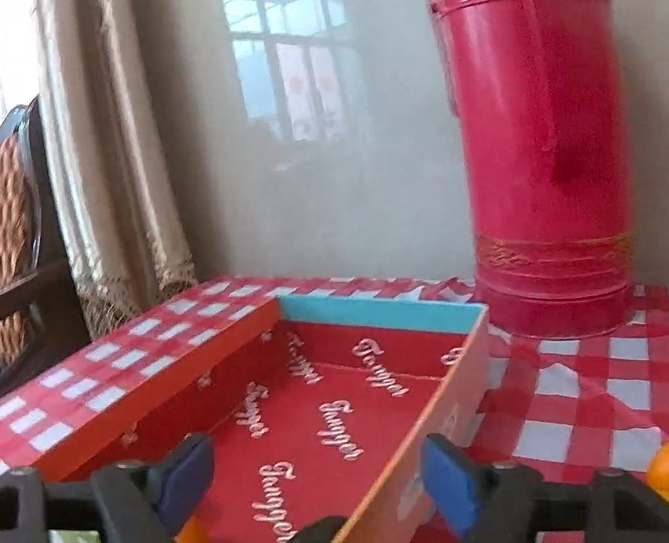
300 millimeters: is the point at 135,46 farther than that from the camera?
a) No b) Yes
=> b) Yes
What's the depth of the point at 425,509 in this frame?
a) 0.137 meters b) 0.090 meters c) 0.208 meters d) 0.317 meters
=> c) 0.208 meters
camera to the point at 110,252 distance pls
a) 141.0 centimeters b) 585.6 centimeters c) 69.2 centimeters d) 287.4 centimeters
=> c) 69.2 centimeters
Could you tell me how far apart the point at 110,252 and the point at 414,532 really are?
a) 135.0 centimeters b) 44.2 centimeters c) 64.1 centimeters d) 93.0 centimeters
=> c) 64.1 centimeters
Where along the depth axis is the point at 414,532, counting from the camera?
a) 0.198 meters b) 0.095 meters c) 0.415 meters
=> a) 0.198 meters
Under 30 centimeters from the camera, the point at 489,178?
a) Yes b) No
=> b) No
